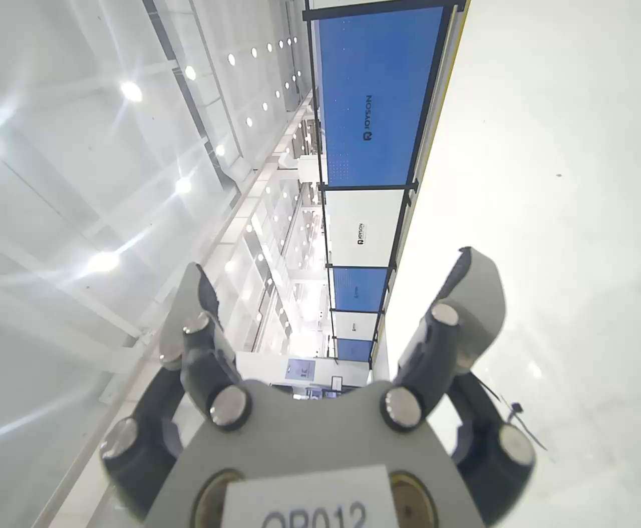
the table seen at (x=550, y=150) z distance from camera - 0.2 m.
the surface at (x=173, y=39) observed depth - 4.4 m.
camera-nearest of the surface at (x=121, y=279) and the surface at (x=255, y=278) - The surface at (x=121, y=279).
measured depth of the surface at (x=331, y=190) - 2.4 m.
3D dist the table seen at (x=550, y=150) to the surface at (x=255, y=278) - 7.9 m.
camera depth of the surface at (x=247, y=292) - 7.2 m.
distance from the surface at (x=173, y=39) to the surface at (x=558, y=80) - 6.7 m.
